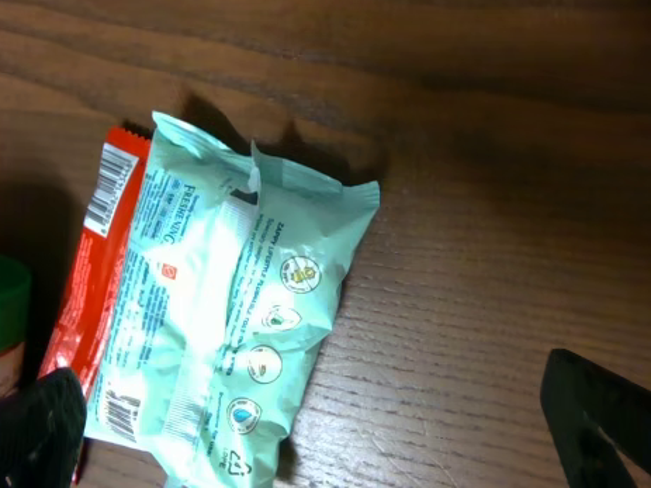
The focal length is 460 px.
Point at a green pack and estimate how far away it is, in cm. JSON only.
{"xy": [250, 225], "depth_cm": 14.2}
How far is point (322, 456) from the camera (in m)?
0.170
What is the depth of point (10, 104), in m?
0.189
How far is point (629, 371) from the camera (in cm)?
14.3
